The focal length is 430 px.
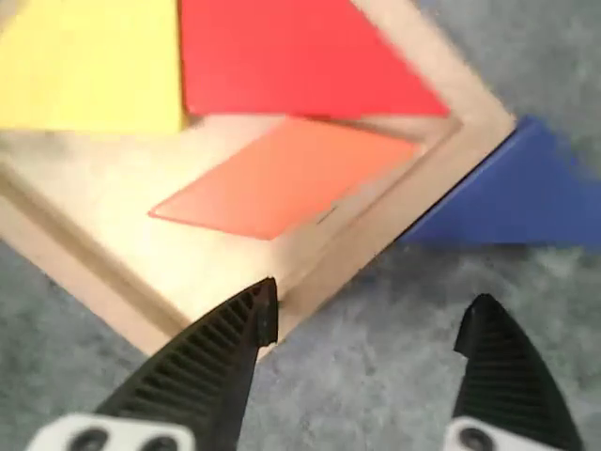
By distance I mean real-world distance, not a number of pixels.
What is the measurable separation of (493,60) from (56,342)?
16.3cm

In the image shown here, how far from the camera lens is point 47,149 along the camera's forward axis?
0.131 m

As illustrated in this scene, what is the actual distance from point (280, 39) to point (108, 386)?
0.127 meters

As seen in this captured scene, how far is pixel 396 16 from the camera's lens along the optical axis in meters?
0.110

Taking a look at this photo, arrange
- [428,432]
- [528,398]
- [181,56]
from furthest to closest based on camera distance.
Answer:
[428,432]
[181,56]
[528,398]

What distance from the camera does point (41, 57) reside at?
0.121m

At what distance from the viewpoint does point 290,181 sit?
0.125m

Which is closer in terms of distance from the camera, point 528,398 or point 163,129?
point 528,398

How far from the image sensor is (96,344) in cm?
14.5

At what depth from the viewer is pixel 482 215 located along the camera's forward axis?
0.397ft

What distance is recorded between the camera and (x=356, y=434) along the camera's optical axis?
0.150 metres

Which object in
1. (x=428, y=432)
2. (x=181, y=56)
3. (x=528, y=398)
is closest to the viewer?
(x=528, y=398)

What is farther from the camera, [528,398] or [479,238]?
[479,238]

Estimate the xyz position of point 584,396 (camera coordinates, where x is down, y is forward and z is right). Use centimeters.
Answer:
(5.9, 14.3, 9.7)

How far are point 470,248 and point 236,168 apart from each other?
0.076 metres

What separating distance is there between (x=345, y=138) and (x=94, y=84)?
0.238ft

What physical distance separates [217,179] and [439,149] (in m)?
0.064

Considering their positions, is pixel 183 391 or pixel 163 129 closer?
pixel 183 391

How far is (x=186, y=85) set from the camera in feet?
0.391

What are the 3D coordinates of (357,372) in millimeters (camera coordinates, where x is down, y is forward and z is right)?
(51, 144, 21)

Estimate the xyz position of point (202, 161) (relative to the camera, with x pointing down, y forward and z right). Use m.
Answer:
(-0.018, 0.129, -0.028)

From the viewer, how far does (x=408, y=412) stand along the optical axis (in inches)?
5.78
